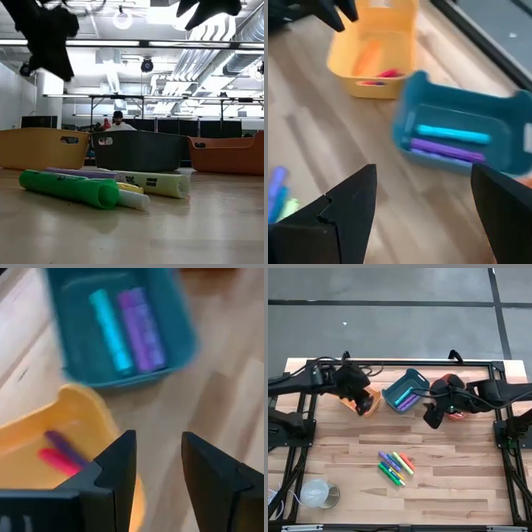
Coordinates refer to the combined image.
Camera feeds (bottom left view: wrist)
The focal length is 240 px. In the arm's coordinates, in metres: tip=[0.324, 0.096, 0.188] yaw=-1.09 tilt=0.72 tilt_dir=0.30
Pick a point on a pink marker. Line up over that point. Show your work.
Pink marker: at (59, 460)
Where the gripper would land: (127, 472)
Gap right in the image ≈ -0.075 m
Gap up in the image ≈ 0.011 m
Image right, in the arm's axes = (cos(yaw), sin(yaw)) = (cos(-1.09), sin(-1.09)) = (0.462, -0.887)
Image up, in the arm's axes = (-sin(yaw), cos(yaw)) = (0.887, 0.462)
Move = gap right × image right + gap up × image up = -0.075 × (0.462, -0.887) + 0.011 × (0.887, 0.462) = (-0.025, 0.072) m
Goal = tip + move = (0.324, 0.096) + (-0.025, 0.072) = (0.299, 0.168) m
Length of the move = √((-0.025)² + 0.072²) = 0.076 m
Lined up to begin with (within 0.02 m)? 0.076 ≥ 0.02, so no
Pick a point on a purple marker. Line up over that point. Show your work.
Purple marker: at (144, 327)
Where the gripper would land: (127, 472)
Gap right in the image ≈ 0.016 m
Gap up in the image ≈ 0.182 m
Image right, in the arm's axes = (cos(yaw), sin(yaw)) = (cos(-1.09), sin(-1.09)) = (0.462, -0.887)
Image up, in the arm's axes = (-sin(yaw), cos(yaw)) = (0.887, 0.462)
Move = gap right × image right + gap up × image up = 0.016 × (0.462, -0.887) + 0.182 × (0.887, 0.462) = (0.169, 0.070) m
Goal = tip + move = (0.324, 0.096) + (0.169, 0.070) = (0.493, 0.166) m
Length of the move = √(0.169² + 0.070²) = 0.183 m
Lined up to begin with (within 0.02 m)? 0.183 ≥ 0.02, so no
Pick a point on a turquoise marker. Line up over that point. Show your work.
Turquoise marker: at (110, 329)
Where the gripper would land: (127, 472)
Gap right in the image ≈ -0.027 m
Gap up in the image ≈ 0.172 m
Image right, in the arm's axes = (cos(yaw), sin(yaw)) = (cos(-1.09), sin(-1.09)) = (0.462, -0.887)
Image up, in the arm's axes = (-sin(yaw), cos(yaw)) = (0.887, 0.462)
Move = gap right × image right + gap up × image up = -0.027 × (0.462, -0.887) + 0.172 × (0.887, 0.462) = (0.140, 0.103) m
Goal = tip + move = (0.324, 0.096) + (0.140, 0.103) = (0.464, 0.199) m
Length of the move = √(0.140² + 0.103²) = 0.174 m
Lined up to begin with (within 0.02 m)? 0.174 ≥ 0.02, so no
